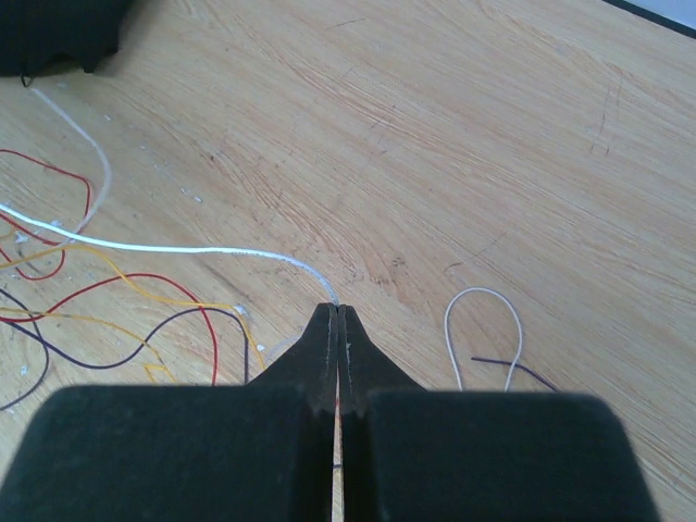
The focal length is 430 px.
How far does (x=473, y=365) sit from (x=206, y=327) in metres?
0.203

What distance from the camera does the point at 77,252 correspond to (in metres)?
0.353

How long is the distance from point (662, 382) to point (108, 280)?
0.426m

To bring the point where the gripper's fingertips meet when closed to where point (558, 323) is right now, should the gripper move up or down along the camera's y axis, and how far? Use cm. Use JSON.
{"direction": "down", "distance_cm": 2.7}

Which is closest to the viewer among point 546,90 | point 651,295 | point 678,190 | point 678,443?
point 678,443

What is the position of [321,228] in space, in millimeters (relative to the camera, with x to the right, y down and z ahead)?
(-24, -28, 352)

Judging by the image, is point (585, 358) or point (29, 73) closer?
point (585, 358)

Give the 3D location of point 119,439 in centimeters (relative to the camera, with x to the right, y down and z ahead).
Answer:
(-1.7, 1.3, 3.1)

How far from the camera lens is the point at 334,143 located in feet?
1.245

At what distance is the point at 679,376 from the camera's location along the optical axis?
30.0 centimetres

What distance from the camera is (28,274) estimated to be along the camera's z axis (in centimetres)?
34.8

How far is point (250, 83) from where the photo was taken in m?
0.406

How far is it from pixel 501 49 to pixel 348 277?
27.1cm

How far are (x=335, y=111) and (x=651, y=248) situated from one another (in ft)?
0.944

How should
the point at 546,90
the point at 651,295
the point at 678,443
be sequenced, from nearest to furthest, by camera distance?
the point at 678,443 < the point at 651,295 < the point at 546,90

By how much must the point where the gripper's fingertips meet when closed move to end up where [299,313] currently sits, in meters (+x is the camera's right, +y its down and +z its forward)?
(-0.033, 0.021, 0.180)

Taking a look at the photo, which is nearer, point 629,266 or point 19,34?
point 629,266

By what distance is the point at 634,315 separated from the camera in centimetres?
31.7

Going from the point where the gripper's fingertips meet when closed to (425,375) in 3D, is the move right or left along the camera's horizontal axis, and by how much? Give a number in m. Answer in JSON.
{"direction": "right", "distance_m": 0.060}

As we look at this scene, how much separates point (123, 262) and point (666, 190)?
17.76 inches

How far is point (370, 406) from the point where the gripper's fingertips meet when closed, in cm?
11.7

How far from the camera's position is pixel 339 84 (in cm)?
40.1

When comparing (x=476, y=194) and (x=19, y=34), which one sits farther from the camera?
(x=19, y=34)

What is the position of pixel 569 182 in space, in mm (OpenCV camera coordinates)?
(184, -68, 356)

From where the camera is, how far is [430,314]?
0.324 m

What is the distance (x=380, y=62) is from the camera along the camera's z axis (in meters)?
0.408
